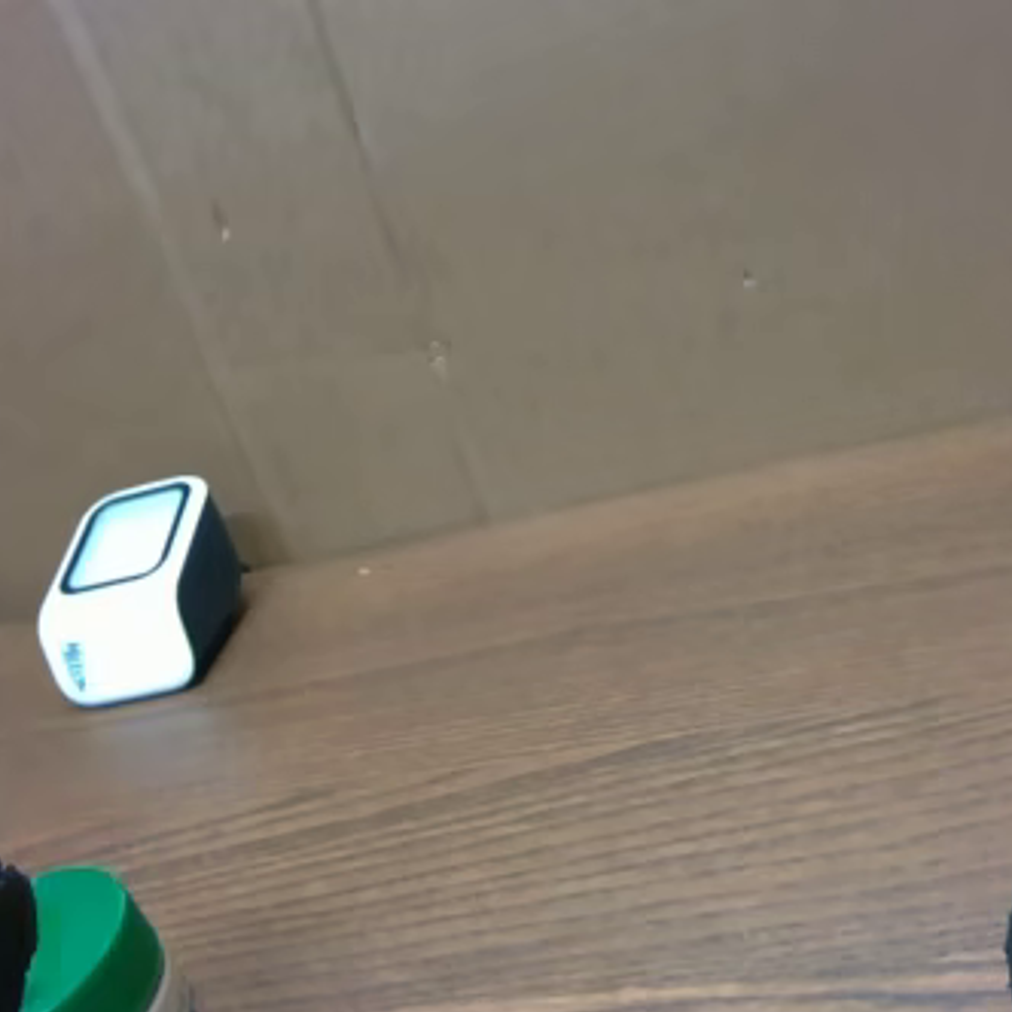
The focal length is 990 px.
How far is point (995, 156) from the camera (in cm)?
52.1
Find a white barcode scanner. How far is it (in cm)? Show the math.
Position in the image: (138, 611)
Opposite edges: (40, 617), (238, 568)
Size in pixels = sqrt((238 - 40)^2 + (617 - 568)^2) = 204 px
Real size: about 11.8 cm
Depth = focal length * real size / size in pixels = 990 * 11.8 / 204 = 57.3 cm
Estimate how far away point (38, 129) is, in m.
0.586
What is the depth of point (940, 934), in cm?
29.0
